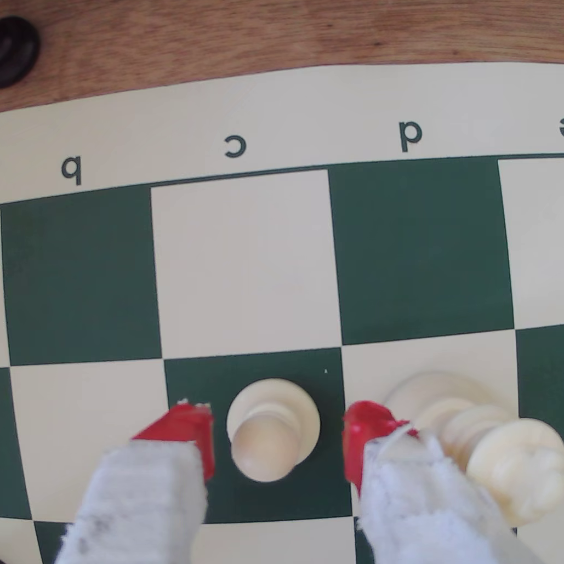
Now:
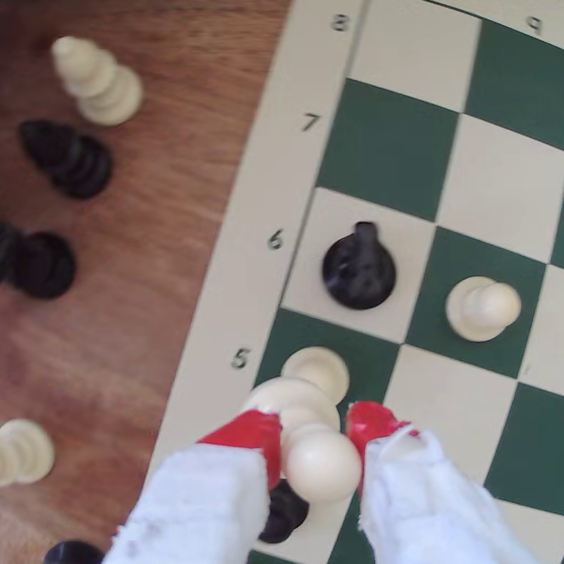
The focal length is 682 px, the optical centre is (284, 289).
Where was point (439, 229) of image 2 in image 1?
[47, 518]
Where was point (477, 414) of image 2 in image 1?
out of view
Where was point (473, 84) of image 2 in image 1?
[16, 312]
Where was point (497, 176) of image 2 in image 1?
[84, 430]
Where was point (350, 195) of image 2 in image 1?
out of view
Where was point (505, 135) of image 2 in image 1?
[75, 369]
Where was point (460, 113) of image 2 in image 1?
[14, 362]
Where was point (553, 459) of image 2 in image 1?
out of view
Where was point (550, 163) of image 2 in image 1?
[146, 380]
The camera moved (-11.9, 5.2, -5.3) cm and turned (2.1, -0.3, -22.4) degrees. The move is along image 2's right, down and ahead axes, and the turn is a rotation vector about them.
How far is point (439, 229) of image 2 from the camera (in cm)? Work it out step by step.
Match in image 1: (47, 518)
Lens distortion: too large to triangulate
Depth by eye ≈ 19.6 cm
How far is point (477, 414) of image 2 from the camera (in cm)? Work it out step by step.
Match in image 1: out of view, so can't triangulate
Depth by eye ≈ 19.1 cm
